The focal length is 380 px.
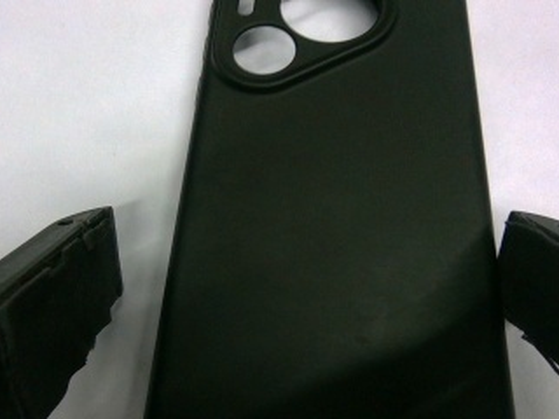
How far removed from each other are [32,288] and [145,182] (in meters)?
0.051

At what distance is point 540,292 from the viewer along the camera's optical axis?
0.074 m

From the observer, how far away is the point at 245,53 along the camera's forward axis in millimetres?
108

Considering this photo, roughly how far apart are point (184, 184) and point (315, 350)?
49 mm

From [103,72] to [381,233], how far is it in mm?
99

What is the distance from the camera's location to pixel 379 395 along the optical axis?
0.075 m

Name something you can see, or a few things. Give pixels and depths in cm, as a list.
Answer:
- case (338, 217): 8.6 cm

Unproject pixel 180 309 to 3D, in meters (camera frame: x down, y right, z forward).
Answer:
(0.022, -0.021, 0.081)

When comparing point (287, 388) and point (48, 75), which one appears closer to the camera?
point (287, 388)

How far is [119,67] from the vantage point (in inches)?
4.71

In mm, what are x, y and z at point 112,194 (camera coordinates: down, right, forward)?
(-4, -47, 105)

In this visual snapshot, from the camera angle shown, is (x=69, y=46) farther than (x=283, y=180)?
Yes

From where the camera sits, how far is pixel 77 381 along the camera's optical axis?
0.294 ft

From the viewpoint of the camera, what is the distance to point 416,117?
9.1cm

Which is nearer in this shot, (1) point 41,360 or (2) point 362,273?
(1) point 41,360

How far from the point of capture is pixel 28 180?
107 mm

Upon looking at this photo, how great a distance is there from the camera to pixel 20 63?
0.120 meters

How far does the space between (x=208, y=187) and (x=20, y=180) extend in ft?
0.200
